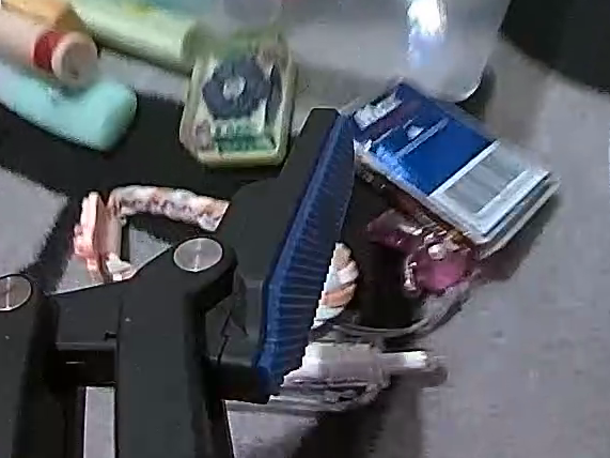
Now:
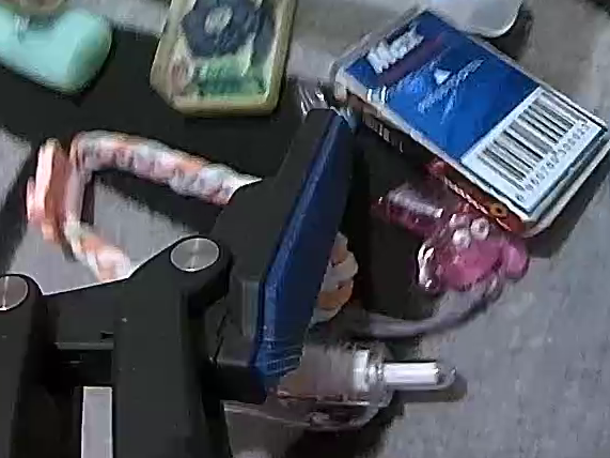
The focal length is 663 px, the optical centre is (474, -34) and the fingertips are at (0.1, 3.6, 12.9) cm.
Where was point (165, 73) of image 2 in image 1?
[190, 132]
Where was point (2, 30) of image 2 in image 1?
[36, 97]
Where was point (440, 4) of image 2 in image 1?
[415, 74]
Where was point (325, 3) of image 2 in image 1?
[320, 73]
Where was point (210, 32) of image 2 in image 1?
[228, 98]
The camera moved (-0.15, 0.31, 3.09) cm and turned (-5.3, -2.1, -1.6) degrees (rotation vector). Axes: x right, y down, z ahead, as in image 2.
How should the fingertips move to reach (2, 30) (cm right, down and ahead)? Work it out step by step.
Match in image 1: (36, 97)
Lens distortion: too large to triangulate
Depth ≈ 14.8 cm
Right of the camera ≈ -13.0 cm
Down from the camera ≈ 1.8 cm
From the fingertips = (right, down, depth) - fingertips = (-13.0, 1.8, 14.8) - (0.1, 3.6, 12.9) = (-13.1, -1.8, 1.9) cm
Between the fingers? no
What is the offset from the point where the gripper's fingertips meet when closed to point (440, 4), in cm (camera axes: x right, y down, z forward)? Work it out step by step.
Match in image 1: (415, 74)
Lens distortion: small
Without the rotation = (415, 74) rotated by (5.3, 2.1, 1.6) degrees = (438, 10)
Parallax in y = 10 - 4 = 6 px, too small to triangulate
Depth ≈ 14.2 cm
Right of the camera = (x - centre x) · depth / focal length = (440 - 474) · 14.2 / 663 = -0.7 cm
Down from the camera = (y - centre y) · depth / focal length = (4 - (-34)) · 14.2 / 663 = 0.8 cm
From the fingertips = (right, down, depth) - fingertips = (-0.7, 0.8, 14.2) - (0.1, 3.6, 12.9) = (-0.8, -2.8, 1.3) cm
Between the fingers? no
